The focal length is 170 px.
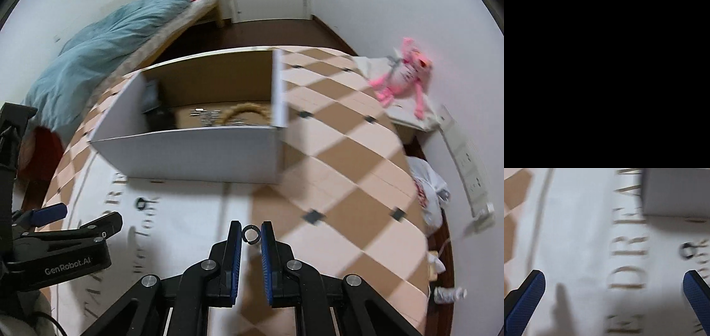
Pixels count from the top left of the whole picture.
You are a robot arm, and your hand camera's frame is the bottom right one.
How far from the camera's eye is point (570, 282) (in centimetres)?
14.2

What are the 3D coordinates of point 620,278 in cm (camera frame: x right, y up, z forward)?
(1.1, -2.2, 13.7)

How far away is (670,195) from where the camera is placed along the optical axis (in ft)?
0.349

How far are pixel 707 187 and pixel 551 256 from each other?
133 millimetres

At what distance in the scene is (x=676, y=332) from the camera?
123 mm

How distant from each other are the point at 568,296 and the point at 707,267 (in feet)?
0.389

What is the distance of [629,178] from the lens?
0.154 m

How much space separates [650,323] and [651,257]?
0.179ft

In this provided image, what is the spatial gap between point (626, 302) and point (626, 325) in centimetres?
1.9

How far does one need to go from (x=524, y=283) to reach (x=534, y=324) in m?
0.064

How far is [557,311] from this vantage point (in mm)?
138

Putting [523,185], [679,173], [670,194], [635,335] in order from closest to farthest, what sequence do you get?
[679,173]
[670,194]
[635,335]
[523,185]

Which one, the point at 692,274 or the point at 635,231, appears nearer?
the point at 692,274

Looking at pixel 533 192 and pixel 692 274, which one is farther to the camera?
pixel 533 192

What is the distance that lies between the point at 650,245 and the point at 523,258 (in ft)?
0.380

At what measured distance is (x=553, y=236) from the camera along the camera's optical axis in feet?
0.499

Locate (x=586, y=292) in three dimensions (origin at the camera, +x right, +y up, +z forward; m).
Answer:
(-0.017, -0.033, 0.139)

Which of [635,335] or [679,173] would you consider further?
[635,335]

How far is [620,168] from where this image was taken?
15.8cm

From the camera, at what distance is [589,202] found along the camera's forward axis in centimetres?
15.4

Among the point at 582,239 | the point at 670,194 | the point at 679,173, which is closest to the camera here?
the point at 679,173

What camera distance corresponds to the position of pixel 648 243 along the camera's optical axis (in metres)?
0.140

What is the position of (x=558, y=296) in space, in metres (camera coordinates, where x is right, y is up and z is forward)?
(-0.040, -0.039, 0.141)
